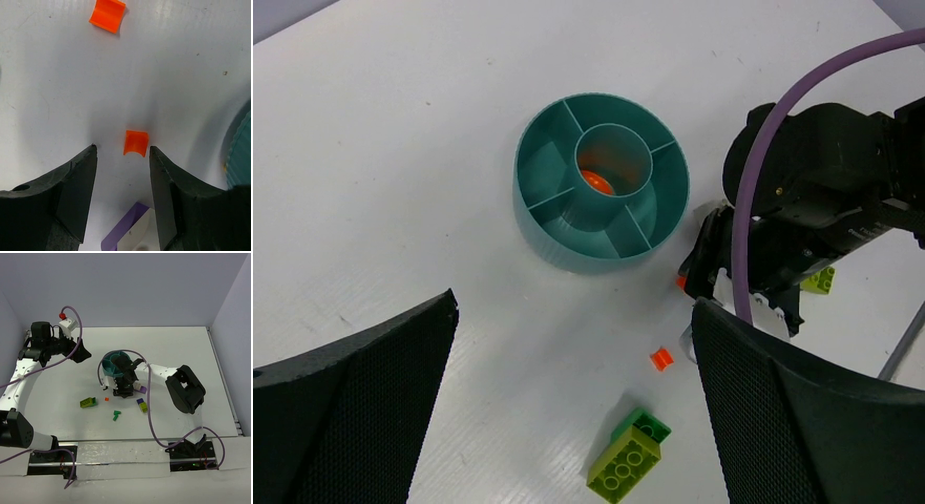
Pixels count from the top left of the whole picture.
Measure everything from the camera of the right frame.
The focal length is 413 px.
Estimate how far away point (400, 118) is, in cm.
40.9
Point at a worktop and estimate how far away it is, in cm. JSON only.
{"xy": [379, 126], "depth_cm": 40.2}
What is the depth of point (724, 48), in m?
0.517
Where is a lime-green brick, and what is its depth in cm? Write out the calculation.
Location: (623, 462)
Opposite edges: (606, 449), (639, 480)
Size in pixels = sqrt((639 - 606)^2 + (480 - 449)^2) = 45 px
Physical size ≈ 3.7 cm
Depth = focal length * physical size / size in pixels = 413 * 3.7 / 45 = 34.0 cm
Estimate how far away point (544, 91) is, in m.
0.450
